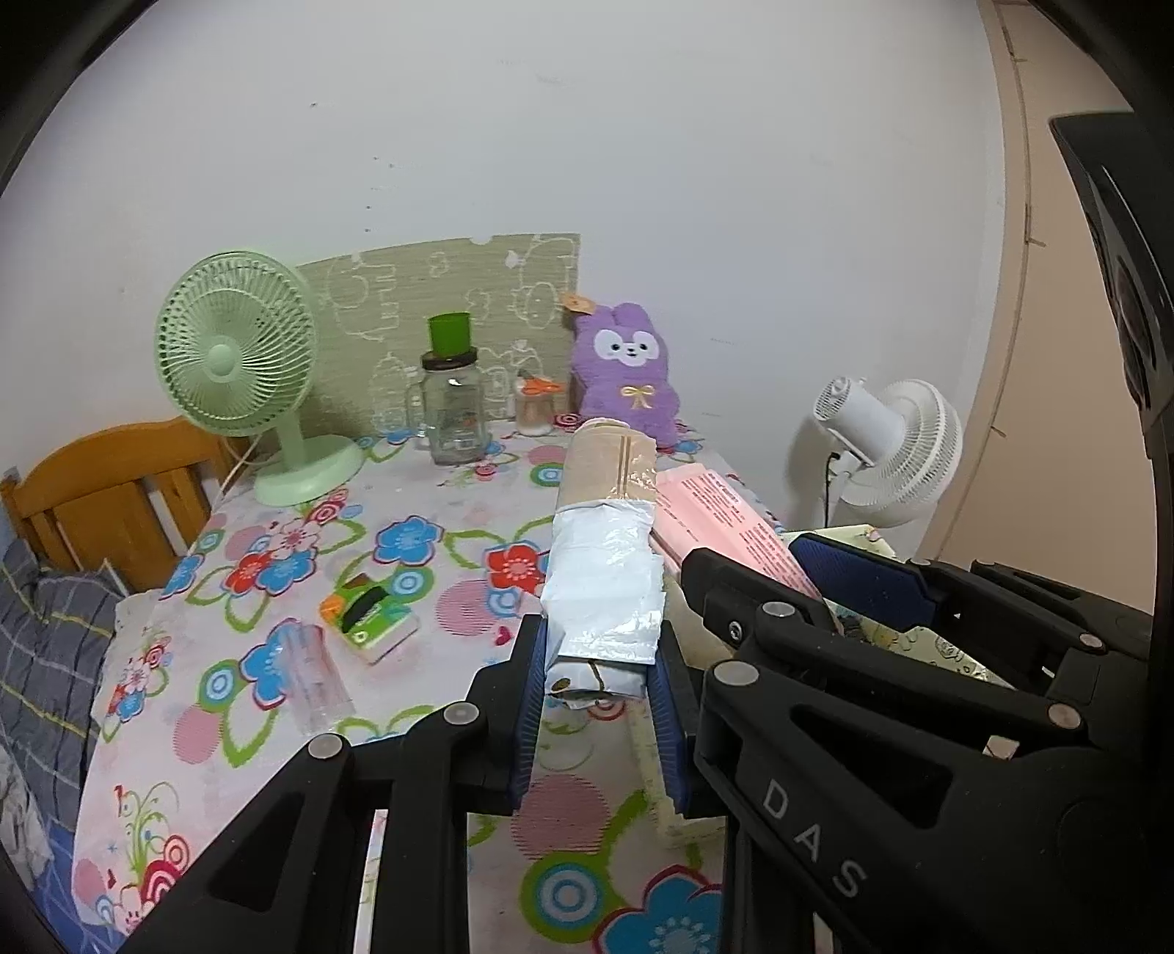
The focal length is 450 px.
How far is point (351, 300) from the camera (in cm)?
53.0
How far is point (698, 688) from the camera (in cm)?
8.4
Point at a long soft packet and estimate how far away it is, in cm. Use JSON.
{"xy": [606, 580], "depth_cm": 12.0}
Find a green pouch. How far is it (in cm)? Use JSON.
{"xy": [367, 617], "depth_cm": 31.1}
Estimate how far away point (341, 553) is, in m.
0.410
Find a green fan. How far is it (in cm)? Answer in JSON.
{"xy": [243, 368], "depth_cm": 34.3}
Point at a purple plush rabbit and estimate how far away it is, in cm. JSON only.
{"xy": [624, 375], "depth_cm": 56.9}
